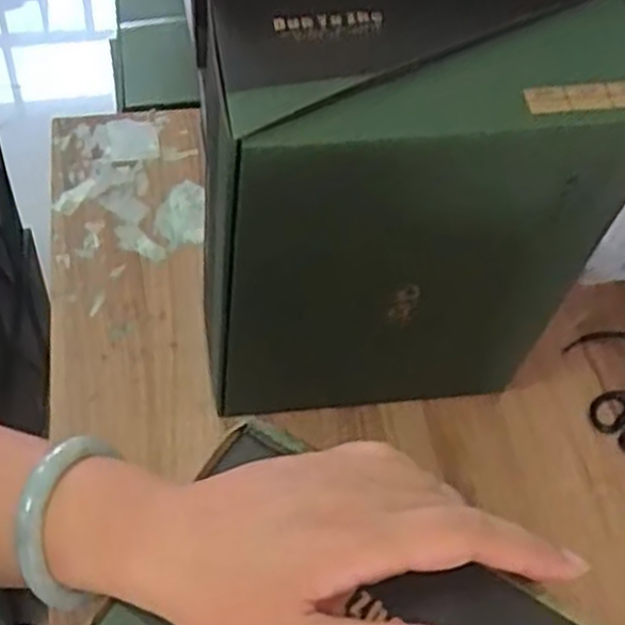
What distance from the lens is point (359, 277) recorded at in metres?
0.60

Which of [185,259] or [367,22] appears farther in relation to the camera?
[185,259]

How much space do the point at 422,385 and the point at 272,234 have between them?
8.81 inches

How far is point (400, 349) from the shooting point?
0.66m

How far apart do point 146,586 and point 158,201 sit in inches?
25.13

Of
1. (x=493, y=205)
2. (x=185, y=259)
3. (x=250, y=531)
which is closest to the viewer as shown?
(x=250, y=531)

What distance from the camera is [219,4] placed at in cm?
53.9

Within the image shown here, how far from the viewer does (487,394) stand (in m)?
0.75

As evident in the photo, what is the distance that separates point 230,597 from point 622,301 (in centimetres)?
65.4

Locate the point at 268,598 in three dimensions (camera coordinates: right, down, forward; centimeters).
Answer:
(-1.5, 9.6, 28.1)

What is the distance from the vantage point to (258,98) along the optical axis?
485 mm

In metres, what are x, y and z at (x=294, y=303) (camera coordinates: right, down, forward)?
(-0.014, -0.006, 0.614)

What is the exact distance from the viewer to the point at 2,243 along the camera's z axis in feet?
3.98

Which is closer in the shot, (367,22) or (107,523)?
(107,523)

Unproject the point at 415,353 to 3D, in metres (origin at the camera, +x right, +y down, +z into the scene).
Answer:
(0.077, 0.032, 0.670)

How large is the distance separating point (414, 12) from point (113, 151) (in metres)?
0.45

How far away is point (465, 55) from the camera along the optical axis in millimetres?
527

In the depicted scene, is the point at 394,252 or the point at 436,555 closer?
the point at 436,555

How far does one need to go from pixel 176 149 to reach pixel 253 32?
1.443 feet

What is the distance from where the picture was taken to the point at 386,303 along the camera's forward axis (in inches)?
24.56

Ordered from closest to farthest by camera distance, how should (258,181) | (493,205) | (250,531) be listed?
(250,531) < (258,181) < (493,205)

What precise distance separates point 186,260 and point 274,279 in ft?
0.85

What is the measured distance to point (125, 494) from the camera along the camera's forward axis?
1.032ft
